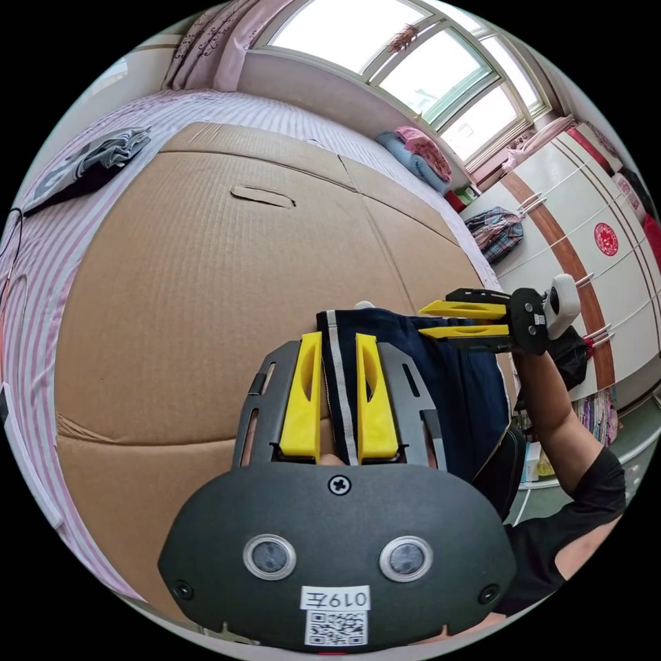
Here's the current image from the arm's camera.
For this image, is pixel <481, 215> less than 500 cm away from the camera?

Yes.

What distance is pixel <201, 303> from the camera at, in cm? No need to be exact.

28

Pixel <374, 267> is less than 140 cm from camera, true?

Yes.

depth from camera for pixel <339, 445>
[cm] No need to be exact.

29

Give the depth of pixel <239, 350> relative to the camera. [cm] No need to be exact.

29

